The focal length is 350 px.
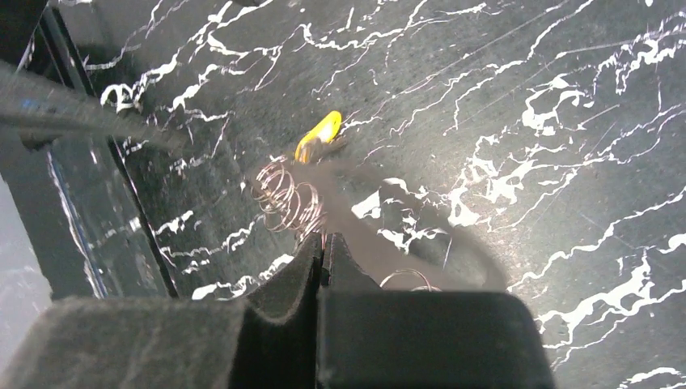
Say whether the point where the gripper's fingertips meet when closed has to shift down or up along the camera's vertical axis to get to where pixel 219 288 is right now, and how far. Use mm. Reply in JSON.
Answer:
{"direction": "down", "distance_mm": 58}

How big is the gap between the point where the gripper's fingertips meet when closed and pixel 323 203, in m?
0.127

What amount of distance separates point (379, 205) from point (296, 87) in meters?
0.116

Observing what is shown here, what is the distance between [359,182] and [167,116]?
7.21 inches

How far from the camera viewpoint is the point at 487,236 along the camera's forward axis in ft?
0.816

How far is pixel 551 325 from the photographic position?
23.8 centimetres

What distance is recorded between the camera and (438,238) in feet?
0.840

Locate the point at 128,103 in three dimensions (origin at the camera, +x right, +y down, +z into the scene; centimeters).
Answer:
(-19.8, -8.7, 31.9)

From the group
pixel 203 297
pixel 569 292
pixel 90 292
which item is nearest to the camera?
pixel 569 292

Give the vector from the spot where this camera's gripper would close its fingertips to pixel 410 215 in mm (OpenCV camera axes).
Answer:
(57, -4, 112)

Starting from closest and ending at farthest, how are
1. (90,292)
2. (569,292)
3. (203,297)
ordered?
(569,292) → (203,297) → (90,292)

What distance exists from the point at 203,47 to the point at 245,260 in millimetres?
188

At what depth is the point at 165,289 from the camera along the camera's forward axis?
308mm

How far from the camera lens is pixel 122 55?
12.70 inches

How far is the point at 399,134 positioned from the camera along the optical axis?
264 mm

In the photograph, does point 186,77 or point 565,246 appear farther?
point 186,77

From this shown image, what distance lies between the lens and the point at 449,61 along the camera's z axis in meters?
0.258

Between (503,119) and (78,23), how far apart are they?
396 mm

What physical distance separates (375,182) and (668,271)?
0.654 ft

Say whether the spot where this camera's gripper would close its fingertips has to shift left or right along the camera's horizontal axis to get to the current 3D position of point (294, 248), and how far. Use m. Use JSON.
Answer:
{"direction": "left", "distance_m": 0.032}

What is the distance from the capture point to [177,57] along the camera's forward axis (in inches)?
12.17

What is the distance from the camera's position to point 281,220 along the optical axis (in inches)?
11.14

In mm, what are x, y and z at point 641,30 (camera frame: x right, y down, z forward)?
(199, -111, 231)

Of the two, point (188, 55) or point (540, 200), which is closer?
point (540, 200)

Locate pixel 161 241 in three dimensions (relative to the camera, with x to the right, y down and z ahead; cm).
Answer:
(-16.0, 3.8, 30.7)

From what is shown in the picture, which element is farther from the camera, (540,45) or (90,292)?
(90,292)

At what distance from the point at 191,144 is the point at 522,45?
0.272 m
